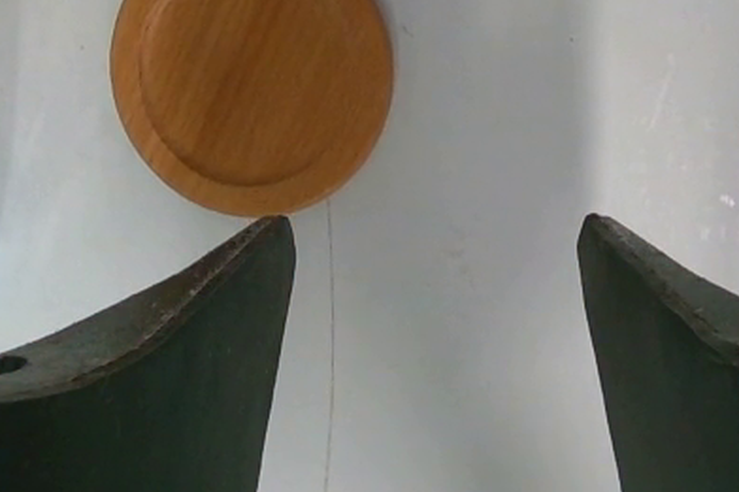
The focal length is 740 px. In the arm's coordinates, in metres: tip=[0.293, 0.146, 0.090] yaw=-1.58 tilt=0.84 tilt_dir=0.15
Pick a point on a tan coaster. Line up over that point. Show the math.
Tan coaster: at (249, 61)
Going straight down, the gripper lands at: (480, 192)
Offset right in the picture ~ -0.069 m
Offset up in the picture ~ 0.040 m
Picture right, in the arm's axes = (cos(yaw), sin(yaw)) = (cos(-1.58), sin(-1.58)) = (-0.009, -1.000)
Picture up, in the arm's axes = (-sin(yaw), cos(yaw)) = (1.000, -0.009)
Move = offset right * picture right + offset up * picture up = -0.069 * (-0.009, -1.000) + 0.040 * (1.000, -0.009) = (0.041, 0.069) m
New position = tip + move = (0.293, 0.146) + (0.041, 0.069) = (0.334, 0.215) m
Distance to move = sqrt(0.041**2 + 0.069**2) = 0.080 m
Already lined up (within 0.02 m)? 0.080 >= 0.02, so no
